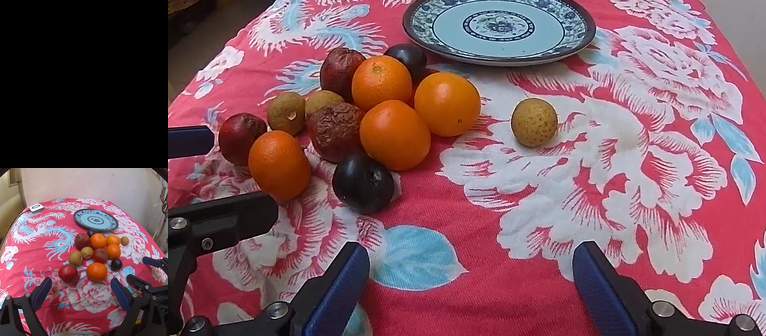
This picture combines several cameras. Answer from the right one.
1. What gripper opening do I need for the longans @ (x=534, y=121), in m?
0.024 metres
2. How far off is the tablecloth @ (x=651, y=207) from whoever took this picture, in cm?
13.5 centimetres
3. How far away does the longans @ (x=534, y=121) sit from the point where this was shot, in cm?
14.8 centimetres
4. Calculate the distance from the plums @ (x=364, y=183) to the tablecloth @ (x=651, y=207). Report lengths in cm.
13.4 centimetres
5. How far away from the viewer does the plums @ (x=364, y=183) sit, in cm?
12.8 centimetres
